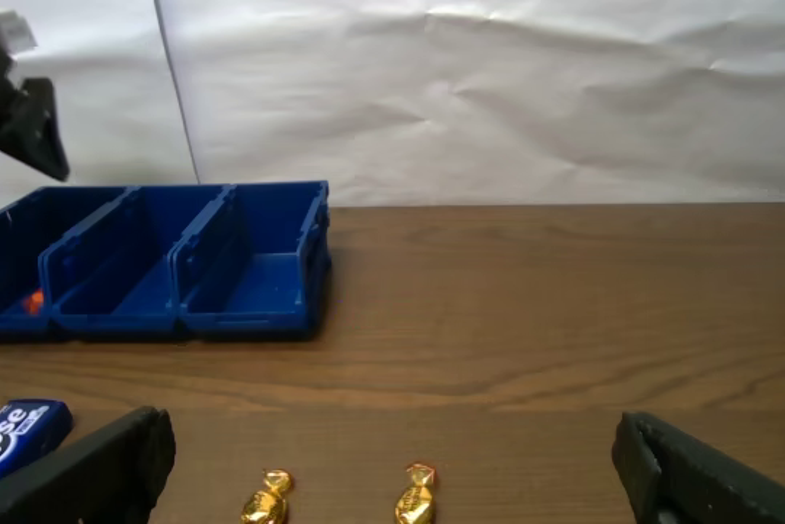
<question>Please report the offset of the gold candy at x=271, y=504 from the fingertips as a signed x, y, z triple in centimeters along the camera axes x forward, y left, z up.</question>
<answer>(16.0, 7.0, -10.0)</answer>
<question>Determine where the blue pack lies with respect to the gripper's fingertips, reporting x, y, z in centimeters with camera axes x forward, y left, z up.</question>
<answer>(18.5, 22.3, -6.7)</answer>
